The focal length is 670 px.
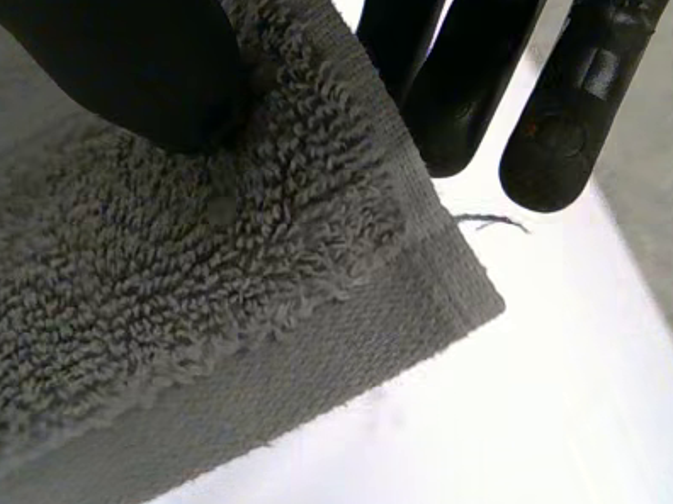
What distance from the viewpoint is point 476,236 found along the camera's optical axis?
0.460 meters

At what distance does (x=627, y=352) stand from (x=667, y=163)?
0.173 m

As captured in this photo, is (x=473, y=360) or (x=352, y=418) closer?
(x=352, y=418)

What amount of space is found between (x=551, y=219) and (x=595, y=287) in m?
0.070

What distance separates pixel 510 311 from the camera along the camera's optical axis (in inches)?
18.05

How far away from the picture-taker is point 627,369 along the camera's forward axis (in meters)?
0.552

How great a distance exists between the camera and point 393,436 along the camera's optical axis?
350 millimetres

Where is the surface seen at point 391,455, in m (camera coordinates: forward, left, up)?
(0.345, -0.028, -0.101)

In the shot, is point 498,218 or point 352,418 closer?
point 352,418

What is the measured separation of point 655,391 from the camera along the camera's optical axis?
57.5 centimetres

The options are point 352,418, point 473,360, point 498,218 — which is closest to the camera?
point 352,418

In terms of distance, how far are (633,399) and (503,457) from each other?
0.195 metres

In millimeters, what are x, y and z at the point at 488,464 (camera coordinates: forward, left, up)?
(393, -87, -120)

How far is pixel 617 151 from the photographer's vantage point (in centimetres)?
61.4

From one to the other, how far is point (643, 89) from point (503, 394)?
327 mm

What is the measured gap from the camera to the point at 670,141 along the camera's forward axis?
58.3 centimetres

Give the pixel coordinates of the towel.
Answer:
(141,299)

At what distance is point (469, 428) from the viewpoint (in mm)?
392
